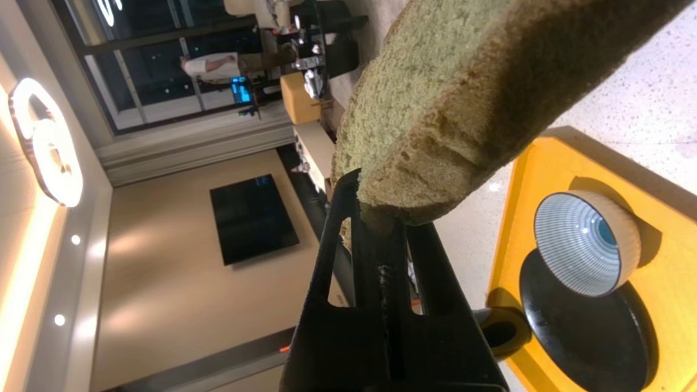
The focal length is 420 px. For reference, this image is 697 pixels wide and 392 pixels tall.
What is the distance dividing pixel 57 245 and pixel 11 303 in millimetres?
762

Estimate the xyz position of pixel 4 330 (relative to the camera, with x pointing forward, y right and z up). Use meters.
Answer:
(2.652, -2.308, -0.901)

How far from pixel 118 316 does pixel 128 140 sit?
2199mm

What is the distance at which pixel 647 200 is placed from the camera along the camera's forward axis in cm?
39.1

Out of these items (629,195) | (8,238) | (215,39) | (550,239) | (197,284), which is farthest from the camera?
(215,39)

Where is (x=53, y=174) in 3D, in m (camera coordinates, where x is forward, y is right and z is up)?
(2.349, -1.722, 0.126)

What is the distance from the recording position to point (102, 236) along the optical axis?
4.085 meters

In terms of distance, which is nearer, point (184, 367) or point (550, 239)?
point (550, 239)

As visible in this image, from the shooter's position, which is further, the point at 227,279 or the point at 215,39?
the point at 215,39

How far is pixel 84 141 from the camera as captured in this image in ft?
14.542

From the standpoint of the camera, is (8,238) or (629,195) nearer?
(629,195)

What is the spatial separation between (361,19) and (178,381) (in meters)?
2.925

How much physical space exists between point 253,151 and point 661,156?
16.156ft

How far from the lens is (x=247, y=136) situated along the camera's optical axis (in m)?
4.976

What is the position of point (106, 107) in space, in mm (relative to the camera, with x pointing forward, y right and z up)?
(4513, -2694, 977)

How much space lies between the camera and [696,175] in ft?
1.220

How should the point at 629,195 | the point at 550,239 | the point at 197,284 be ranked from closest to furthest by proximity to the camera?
the point at 629,195 < the point at 550,239 < the point at 197,284

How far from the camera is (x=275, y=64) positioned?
4433mm

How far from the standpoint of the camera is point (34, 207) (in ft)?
11.278

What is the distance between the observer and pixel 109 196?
4.671 m

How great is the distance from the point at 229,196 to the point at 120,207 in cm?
129.1

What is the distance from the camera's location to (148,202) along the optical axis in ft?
15.029

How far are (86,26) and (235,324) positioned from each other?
337.5cm
